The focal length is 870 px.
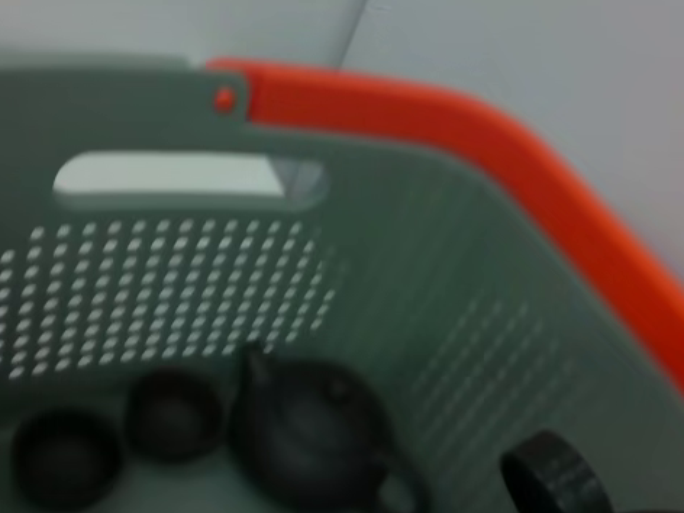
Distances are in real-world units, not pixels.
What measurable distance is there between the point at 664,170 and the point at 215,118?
0.211 metres

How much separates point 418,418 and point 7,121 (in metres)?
0.265

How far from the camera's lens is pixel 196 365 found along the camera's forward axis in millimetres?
440

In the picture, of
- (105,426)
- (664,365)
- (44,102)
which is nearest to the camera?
(44,102)

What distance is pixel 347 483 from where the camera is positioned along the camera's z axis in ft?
1.370

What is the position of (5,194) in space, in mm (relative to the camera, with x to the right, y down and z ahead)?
(-120, -22, 311)

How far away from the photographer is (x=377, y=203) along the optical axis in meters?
0.407

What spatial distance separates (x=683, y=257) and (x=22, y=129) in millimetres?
285

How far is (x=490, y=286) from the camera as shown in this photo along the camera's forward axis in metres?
0.409

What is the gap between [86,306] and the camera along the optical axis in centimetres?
37.8

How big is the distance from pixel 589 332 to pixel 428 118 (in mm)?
113

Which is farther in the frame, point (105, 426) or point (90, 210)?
point (105, 426)

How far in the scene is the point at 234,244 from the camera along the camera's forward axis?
1.286ft

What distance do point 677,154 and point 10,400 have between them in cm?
32.3

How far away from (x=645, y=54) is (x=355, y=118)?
6.27 inches

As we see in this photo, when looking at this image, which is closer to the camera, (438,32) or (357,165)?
(357,165)

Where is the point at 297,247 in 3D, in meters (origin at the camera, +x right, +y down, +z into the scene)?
(-0.021, -0.004, 0.411)

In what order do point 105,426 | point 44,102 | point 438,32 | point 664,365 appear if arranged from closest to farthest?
1. point 44,102
2. point 664,365
3. point 105,426
4. point 438,32

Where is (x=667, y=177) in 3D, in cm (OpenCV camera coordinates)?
(14.8, -3.6, 41.1)

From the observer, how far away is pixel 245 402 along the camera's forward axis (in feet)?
1.413

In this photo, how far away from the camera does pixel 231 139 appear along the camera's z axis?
34.7 centimetres

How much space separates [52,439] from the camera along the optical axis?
398mm
